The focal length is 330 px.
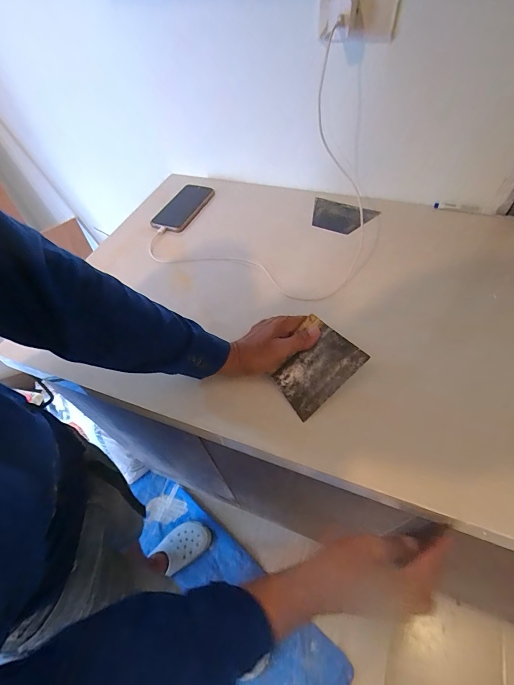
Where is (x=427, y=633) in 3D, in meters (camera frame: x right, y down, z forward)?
(0.488, 0.831, 0.945)

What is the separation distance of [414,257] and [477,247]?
97 mm

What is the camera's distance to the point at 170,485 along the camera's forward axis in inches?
49.18

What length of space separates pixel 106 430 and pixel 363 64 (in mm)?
933

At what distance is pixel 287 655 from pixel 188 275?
109.2 centimetres

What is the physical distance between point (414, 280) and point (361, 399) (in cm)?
28.8

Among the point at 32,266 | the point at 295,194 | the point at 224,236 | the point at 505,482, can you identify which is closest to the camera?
the point at 32,266

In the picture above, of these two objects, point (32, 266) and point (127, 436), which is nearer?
point (32, 266)

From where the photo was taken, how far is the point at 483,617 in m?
1.069

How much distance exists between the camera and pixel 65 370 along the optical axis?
1.545 ft

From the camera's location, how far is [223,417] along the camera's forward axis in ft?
1.476

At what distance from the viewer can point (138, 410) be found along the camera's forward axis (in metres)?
0.483

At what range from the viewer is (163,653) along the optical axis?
293mm

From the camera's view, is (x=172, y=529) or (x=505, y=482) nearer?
(x=505, y=482)

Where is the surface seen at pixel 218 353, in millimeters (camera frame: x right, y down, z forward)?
(-50, 14, 425)

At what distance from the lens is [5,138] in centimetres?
101.4

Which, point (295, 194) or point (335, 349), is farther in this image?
point (295, 194)

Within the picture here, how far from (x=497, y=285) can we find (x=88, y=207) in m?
1.201

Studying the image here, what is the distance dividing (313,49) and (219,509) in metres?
1.224

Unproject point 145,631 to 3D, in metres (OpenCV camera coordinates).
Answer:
(-0.103, 0.266, 0.305)

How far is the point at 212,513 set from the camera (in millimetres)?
1151

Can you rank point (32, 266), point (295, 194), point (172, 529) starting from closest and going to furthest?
point (32, 266), point (295, 194), point (172, 529)

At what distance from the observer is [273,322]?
1.495 ft
